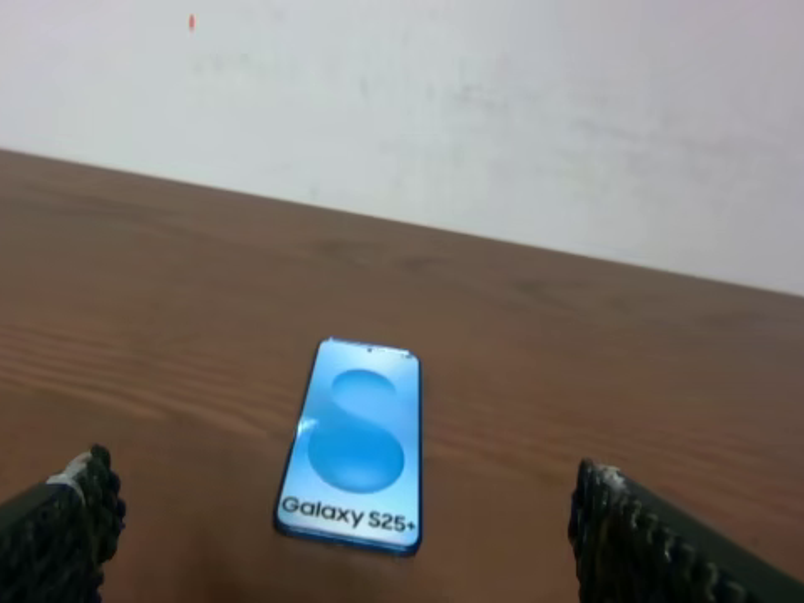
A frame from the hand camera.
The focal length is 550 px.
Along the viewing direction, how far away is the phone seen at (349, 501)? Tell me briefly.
The phone seen at (349, 501) sits about 11.0in away.

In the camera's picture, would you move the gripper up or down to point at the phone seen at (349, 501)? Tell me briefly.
In the picture, down.

